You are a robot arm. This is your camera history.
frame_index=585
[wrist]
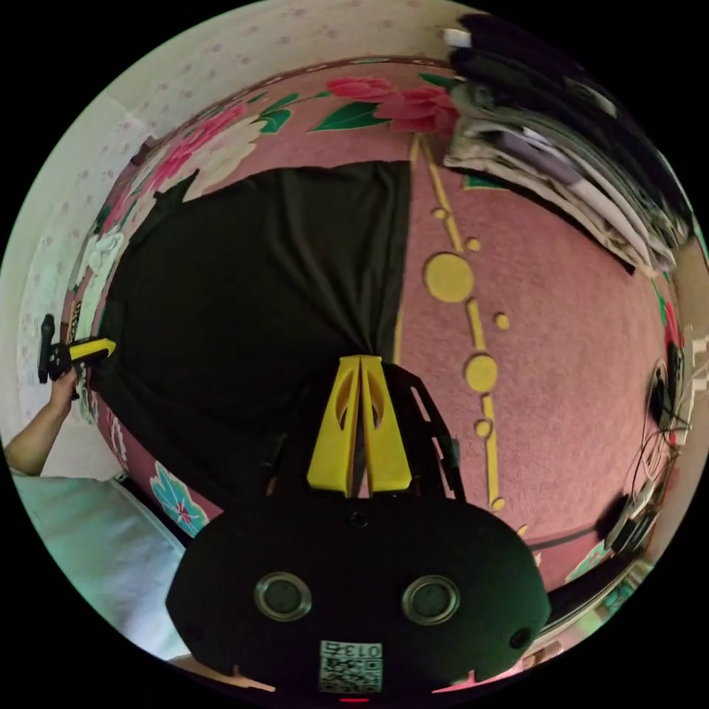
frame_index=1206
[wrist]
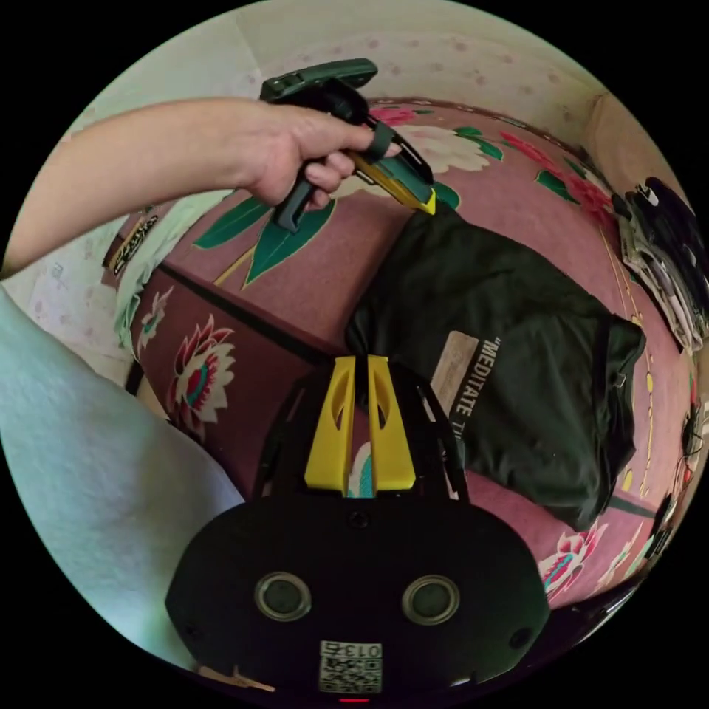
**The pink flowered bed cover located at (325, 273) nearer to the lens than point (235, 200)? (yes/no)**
yes

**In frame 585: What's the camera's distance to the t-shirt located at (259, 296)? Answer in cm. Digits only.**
25.7

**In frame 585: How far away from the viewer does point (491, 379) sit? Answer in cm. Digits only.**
20.5

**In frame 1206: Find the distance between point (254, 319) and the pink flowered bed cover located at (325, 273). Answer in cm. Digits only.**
14.0

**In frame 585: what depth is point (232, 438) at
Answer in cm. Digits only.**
24.6

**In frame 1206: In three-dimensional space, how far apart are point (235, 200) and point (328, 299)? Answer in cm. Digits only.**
57.8

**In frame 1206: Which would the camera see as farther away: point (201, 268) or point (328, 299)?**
point (201, 268)

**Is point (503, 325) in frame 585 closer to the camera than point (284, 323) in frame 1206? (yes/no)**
yes

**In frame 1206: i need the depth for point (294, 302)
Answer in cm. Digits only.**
31.1

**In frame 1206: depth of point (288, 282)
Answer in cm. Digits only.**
32.4

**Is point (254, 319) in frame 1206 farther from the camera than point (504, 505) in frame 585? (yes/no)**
yes

